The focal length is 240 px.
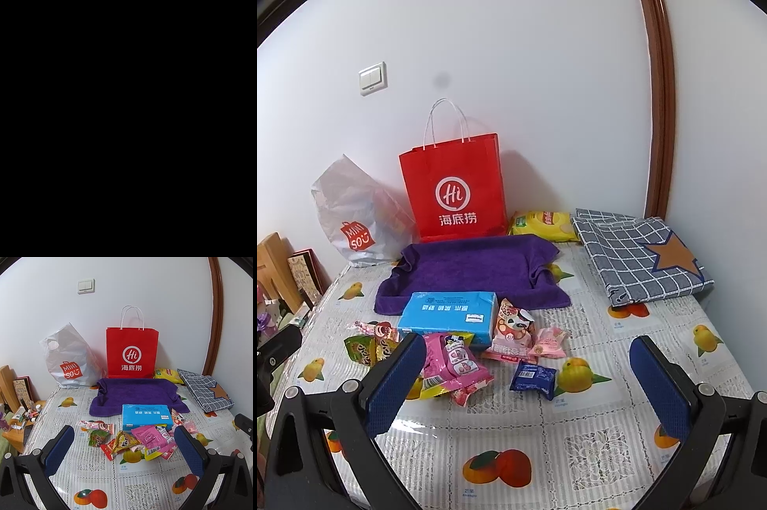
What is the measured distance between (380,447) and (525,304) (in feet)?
1.12

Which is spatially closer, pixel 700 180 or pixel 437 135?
pixel 700 180

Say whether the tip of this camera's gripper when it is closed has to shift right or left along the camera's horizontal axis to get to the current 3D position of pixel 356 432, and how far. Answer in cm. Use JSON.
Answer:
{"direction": "left", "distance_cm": 5.4}

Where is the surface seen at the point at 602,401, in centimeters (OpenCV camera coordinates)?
(11.9, 19.3, 26.2)

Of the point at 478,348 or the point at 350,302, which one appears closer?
the point at 478,348

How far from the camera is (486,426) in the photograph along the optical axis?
25.1 centimetres

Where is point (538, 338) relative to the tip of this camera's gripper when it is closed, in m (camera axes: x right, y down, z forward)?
(0.030, 0.085, 0.225)

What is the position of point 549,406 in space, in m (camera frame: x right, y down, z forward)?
(0.046, 0.196, 0.267)

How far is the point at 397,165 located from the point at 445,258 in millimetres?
313

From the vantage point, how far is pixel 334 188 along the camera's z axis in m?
0.43

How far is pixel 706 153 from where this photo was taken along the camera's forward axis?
0.39 meters

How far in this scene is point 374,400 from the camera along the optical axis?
6.1 cm

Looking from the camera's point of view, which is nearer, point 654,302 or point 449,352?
point 449,352

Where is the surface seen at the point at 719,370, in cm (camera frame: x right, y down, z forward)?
(33.0, 18.1, 24.7)

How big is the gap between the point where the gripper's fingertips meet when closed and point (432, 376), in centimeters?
22.0

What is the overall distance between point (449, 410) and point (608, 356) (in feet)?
0.81

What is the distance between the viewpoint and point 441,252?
600 mm

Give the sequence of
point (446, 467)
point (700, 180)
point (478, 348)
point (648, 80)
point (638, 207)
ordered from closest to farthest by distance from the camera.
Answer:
point (446, 467) → point (478, 348) → point (700, 180) → point (648, 80) → point (638, 207)

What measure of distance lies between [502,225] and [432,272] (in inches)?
7.80

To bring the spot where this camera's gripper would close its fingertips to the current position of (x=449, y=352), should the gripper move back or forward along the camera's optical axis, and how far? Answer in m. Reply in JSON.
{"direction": "forward", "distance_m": 0.167}

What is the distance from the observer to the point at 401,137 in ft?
1.86

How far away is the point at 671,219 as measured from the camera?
0.60 metres

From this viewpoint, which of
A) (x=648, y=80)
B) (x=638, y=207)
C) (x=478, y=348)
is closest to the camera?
(x=478, y=348)

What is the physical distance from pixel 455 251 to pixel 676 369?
0.57 m

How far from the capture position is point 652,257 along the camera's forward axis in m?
0.49

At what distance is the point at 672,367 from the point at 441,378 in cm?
28.1

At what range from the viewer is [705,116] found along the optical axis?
1.170ft
